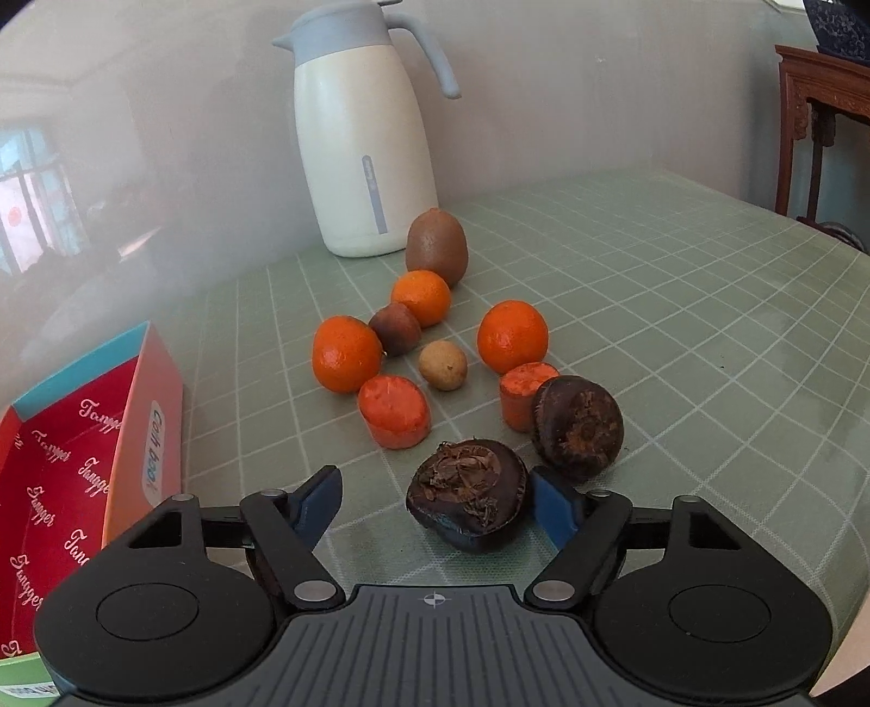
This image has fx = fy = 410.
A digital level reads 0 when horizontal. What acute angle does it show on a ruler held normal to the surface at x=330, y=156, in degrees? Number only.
7
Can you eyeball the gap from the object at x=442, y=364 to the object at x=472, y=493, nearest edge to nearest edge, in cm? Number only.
5.9
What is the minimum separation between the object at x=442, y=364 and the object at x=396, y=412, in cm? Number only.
1.7
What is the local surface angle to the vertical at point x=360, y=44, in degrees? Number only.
13
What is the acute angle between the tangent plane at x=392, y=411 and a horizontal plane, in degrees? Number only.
39
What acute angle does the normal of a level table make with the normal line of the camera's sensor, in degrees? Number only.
54
